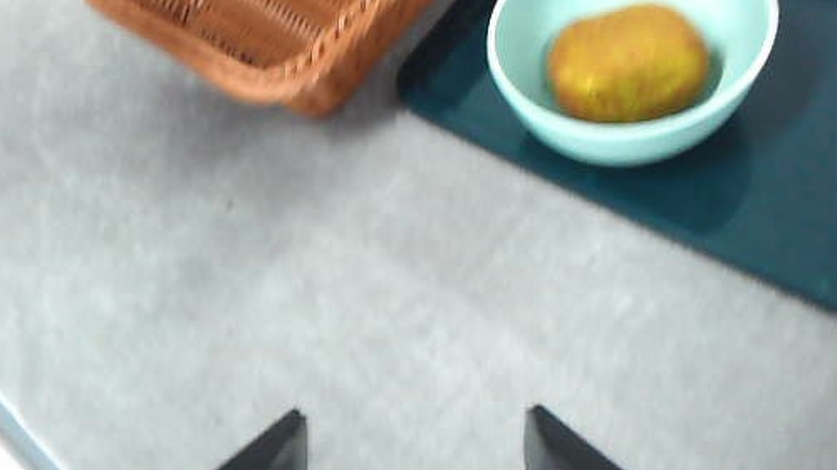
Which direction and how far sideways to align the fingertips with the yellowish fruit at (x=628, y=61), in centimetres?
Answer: Right by 9.4cm.
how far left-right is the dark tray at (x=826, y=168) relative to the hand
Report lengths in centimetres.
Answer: Right by 18.1cm.
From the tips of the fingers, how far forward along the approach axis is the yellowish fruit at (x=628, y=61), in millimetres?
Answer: 234mm.
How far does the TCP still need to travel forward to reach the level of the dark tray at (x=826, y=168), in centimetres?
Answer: 21.9cm.
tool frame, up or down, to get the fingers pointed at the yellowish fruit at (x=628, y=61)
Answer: Up.
